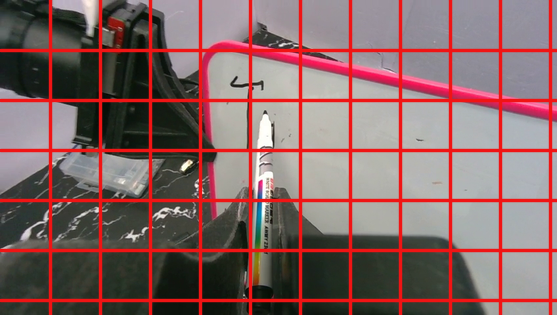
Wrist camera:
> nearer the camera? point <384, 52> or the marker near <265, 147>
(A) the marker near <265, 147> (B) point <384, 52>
(A)
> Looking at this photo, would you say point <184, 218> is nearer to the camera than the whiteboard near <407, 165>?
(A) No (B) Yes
(A)
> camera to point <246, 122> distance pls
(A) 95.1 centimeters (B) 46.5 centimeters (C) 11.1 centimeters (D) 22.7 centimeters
(D)
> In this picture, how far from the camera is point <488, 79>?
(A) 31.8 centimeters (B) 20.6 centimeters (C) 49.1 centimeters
(C)
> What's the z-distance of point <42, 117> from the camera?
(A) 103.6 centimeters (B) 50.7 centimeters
(B)
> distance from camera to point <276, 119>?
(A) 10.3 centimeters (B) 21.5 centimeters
(B)
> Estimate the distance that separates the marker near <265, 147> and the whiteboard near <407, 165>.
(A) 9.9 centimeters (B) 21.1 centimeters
(A)
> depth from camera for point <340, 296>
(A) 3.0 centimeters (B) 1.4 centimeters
(A)
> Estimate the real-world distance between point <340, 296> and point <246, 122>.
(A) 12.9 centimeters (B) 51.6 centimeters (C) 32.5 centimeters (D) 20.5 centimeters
(D)
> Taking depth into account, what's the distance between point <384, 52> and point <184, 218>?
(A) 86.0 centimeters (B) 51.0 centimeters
(B)
